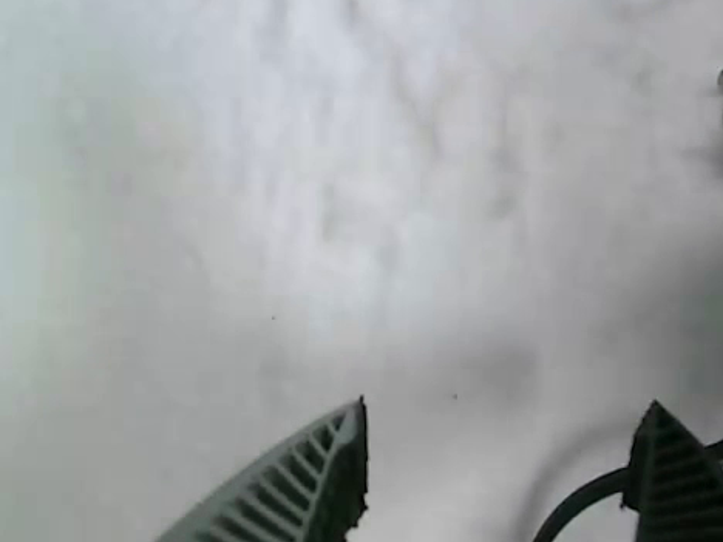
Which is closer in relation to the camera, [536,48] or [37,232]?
[536,48]

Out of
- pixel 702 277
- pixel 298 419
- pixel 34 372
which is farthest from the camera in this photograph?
pixel 34 372

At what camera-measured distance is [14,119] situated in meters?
0.207

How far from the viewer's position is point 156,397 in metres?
0.183

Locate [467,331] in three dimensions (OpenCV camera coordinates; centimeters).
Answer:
(2.5, 1.4, 16.3)

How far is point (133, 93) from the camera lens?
197 millimetres

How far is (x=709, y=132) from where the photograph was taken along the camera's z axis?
6.07 inches

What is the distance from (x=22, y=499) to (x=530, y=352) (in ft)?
0.454

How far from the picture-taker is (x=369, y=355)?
16.9 cm

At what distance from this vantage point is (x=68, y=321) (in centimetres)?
19.3

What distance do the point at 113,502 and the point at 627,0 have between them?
17.7 cm

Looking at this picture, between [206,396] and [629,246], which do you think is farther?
[206,396]

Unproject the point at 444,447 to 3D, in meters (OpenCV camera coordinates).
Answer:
(0.019, 0.041, 0.161)

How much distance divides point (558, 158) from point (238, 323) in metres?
0.089

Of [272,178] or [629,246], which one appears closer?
[629,246]

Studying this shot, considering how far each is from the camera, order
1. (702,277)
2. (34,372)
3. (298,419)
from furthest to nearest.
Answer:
(34,372) > (298,419) > (702,277)

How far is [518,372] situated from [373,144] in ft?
0.219

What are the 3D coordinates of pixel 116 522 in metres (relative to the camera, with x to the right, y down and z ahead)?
(-0.062, 0.064, 0.181)

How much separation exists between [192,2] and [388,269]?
0.304ft

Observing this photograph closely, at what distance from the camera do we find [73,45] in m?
0.205

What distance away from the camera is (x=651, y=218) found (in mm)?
155

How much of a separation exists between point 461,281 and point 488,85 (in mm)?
48

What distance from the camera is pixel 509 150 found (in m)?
0.166
